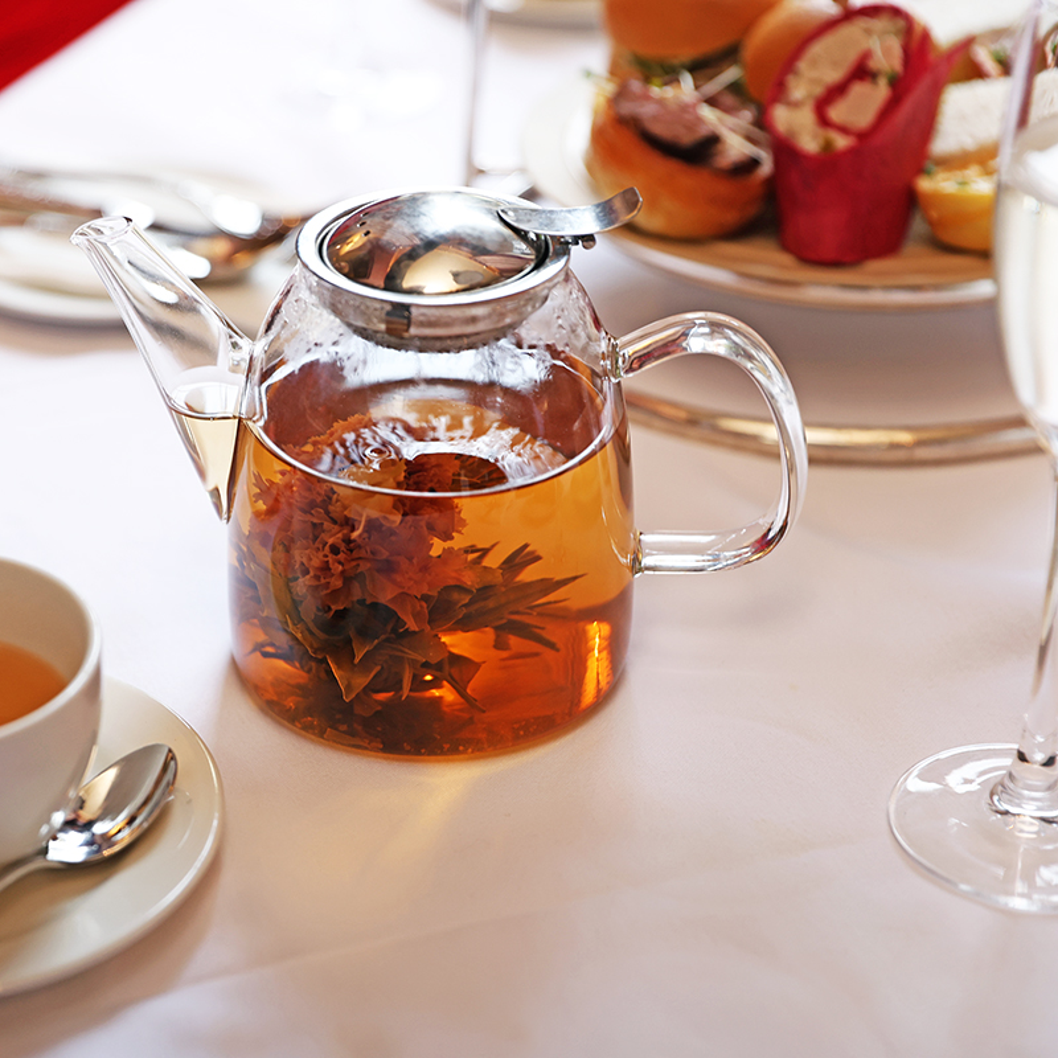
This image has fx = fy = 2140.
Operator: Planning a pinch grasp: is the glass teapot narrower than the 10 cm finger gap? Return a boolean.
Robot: false
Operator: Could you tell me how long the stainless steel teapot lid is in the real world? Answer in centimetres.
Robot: 8.8 cm
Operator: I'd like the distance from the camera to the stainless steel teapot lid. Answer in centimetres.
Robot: 57.3 cm
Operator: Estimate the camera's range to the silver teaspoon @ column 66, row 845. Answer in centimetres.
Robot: 56.5 cm
